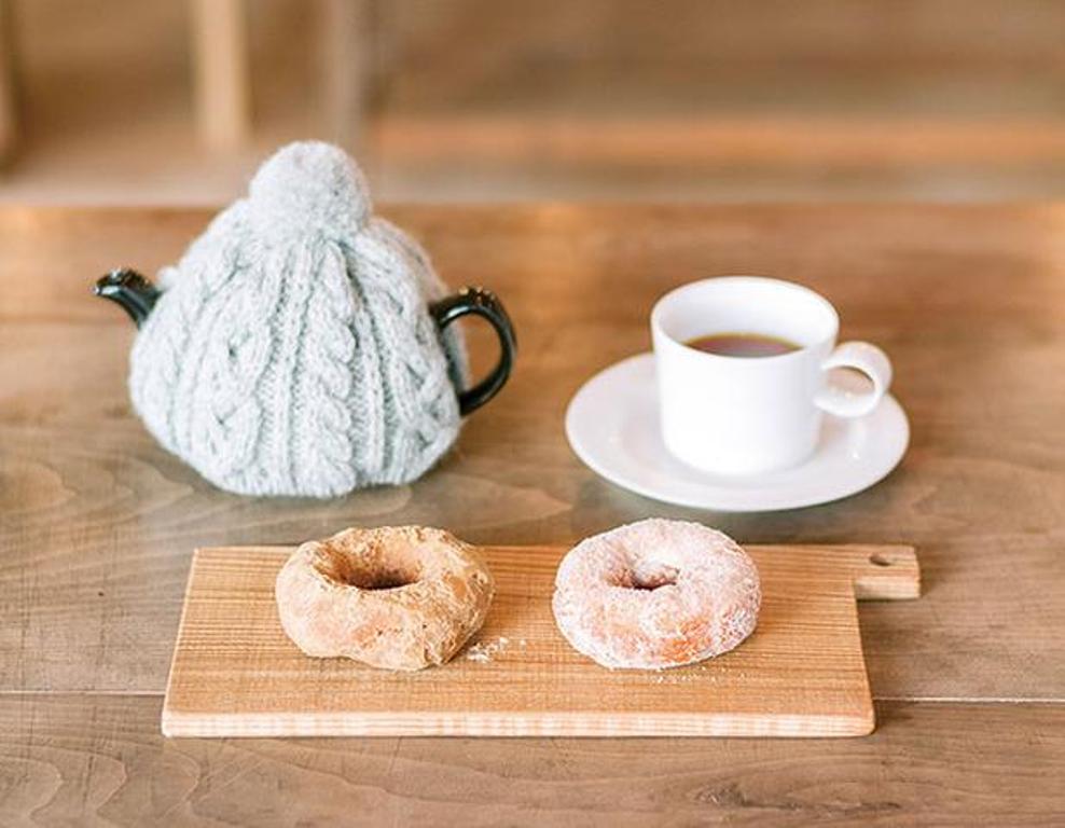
Physically, the white saucer is about 156 millimeters in length.
The estimate for the length of the sugar-coated donut at (384, 595) is 90 millimeters.
The real-world width of the pom pom is close to 54 millimeters.
